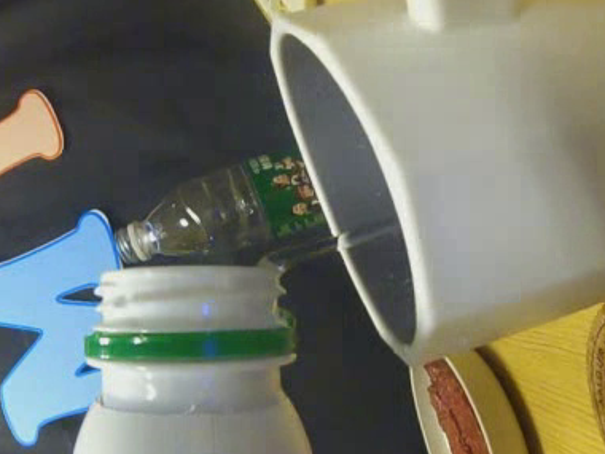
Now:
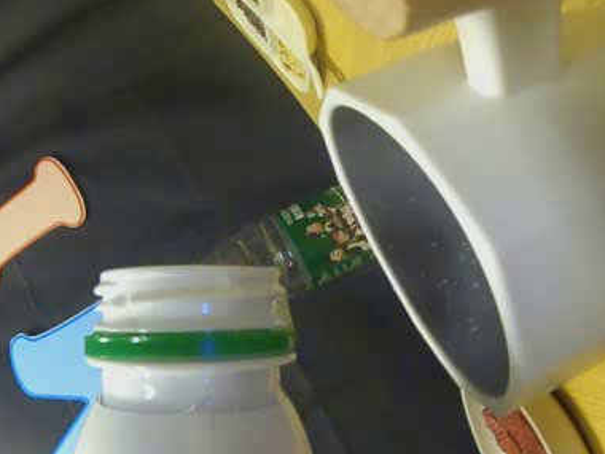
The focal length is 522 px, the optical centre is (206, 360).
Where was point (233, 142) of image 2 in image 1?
[224, 94]
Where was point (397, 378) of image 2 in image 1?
[350, 344]
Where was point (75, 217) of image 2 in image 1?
[53, 149]
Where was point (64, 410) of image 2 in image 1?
[18, 339]
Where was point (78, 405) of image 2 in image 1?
[31, 339]
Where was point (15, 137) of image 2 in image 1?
[5, 69]
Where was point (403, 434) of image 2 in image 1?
[348, 399]
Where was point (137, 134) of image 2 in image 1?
[129, 75]
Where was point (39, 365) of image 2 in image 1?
out of view
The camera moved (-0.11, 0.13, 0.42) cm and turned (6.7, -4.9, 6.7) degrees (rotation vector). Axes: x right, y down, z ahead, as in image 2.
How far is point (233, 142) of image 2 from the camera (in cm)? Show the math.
In image 1: (224, 94)
Lens distortion: too large to triangulate
Depth by eye ≈ 72.8 cm
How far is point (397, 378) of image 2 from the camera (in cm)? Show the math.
In image 1: (350, 344)
Lens distortion: too large to triangulate
Depth by eye ≈ 67.1 cm
